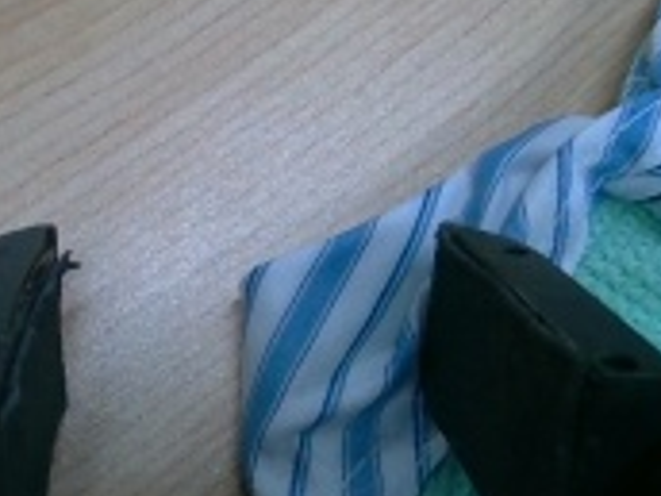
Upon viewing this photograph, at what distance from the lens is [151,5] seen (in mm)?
122

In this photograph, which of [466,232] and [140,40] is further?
[140,40]

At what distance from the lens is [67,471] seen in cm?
10.1

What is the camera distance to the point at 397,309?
0.097 metres

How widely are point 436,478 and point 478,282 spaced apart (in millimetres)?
25

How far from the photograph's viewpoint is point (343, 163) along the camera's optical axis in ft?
0.402

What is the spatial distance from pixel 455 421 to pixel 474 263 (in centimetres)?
1.6

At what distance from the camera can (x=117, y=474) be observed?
0.102 meters

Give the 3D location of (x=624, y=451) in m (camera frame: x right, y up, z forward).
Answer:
(0.022, -0.016, 0.071)

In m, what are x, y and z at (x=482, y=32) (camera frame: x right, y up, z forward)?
(0.022, 0.033, 0.134)

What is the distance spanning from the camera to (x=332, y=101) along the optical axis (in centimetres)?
12.5

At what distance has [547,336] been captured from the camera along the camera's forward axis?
7.4cm

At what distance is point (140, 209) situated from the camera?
113 mm

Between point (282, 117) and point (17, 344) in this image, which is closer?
point (17, 344)

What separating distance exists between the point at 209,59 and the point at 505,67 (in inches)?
1.77

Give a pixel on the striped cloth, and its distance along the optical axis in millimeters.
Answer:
(343,344), 98 millimeters
